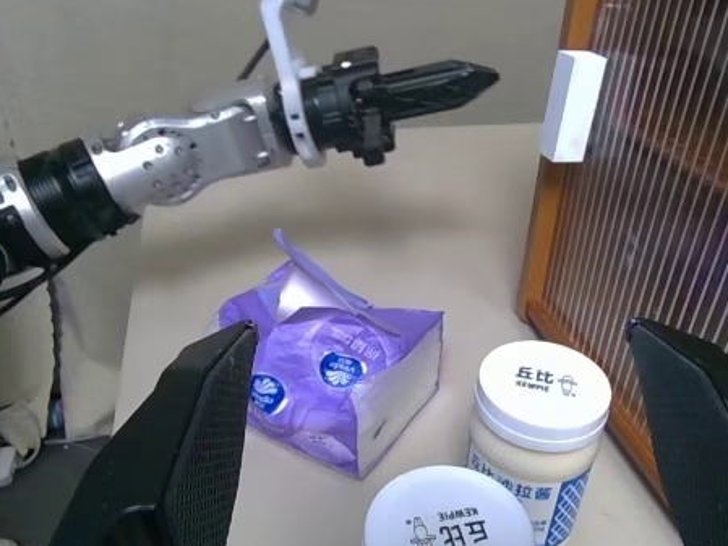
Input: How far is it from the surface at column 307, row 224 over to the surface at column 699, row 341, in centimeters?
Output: 43.6 cm
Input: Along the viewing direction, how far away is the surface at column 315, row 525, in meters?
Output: 0.292 m
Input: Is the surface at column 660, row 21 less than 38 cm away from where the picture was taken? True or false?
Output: True
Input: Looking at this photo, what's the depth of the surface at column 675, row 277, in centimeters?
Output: 27.1 cm
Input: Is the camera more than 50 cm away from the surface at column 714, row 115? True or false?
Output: False
